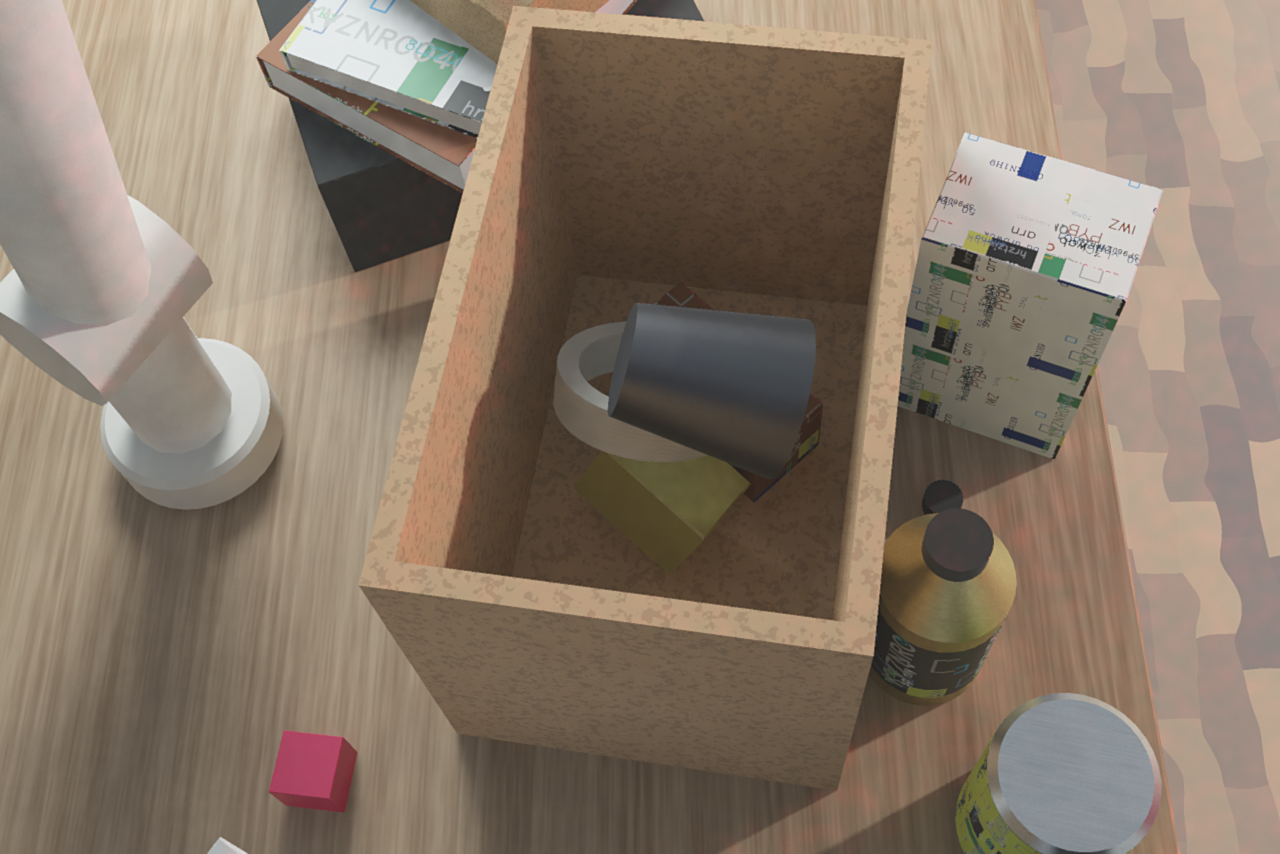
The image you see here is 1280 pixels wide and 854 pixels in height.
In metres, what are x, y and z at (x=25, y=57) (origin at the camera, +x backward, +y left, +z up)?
(-0.470, 0.202, 0.121)

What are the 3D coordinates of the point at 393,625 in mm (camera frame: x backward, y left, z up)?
(-600, 103, -83)

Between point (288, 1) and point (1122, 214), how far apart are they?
51.2 centimetres

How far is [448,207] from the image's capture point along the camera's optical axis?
0.870 m

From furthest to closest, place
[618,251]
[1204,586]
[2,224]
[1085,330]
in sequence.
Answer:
[1204,586]
[618,251]
[1085,330]
[2,224]

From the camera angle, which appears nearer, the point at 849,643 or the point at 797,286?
the point at 849,643

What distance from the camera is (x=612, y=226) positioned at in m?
0.825

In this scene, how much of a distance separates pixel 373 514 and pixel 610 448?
7.09 inches

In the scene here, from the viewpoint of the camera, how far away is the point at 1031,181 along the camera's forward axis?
0.689 metres

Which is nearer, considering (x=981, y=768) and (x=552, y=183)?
(x=981, y=768)

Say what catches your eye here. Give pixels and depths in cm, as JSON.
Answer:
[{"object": "can", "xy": [1060, 782], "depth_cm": 61.7}, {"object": "cap", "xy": [941, 497], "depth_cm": 78.6}]

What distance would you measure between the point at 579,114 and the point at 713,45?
0.093 meters

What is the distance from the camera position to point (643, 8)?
85.7 centimetres

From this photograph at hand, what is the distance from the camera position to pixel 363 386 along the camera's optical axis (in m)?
0.855

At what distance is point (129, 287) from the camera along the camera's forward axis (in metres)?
0.660

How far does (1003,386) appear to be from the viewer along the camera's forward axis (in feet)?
2.497

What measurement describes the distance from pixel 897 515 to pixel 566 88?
0.294 metres

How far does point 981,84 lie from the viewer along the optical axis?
92.9cm
